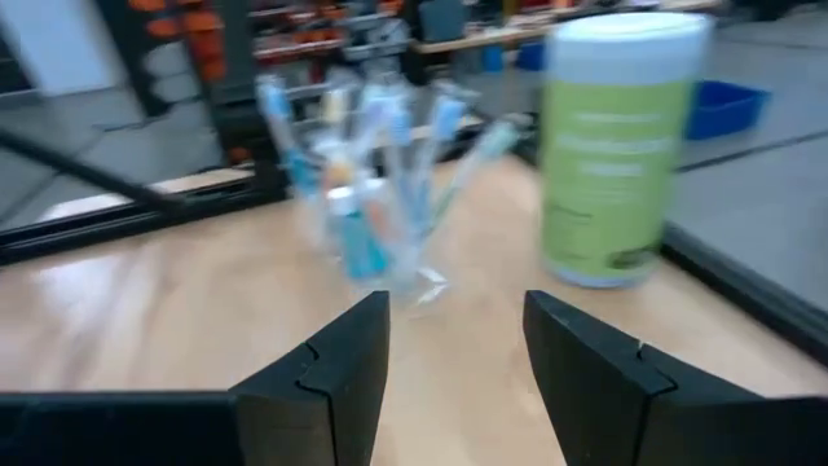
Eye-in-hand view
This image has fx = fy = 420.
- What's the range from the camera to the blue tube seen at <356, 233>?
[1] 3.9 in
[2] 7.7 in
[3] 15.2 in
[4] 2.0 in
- [3]
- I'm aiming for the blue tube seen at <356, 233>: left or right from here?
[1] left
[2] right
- [1]
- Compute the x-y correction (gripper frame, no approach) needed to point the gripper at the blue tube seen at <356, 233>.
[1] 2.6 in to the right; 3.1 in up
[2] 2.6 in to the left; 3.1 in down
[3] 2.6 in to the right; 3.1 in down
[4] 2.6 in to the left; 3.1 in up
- [2]
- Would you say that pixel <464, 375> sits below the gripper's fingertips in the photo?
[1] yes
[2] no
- [1]
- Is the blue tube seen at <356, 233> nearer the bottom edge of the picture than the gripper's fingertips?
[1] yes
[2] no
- [2]
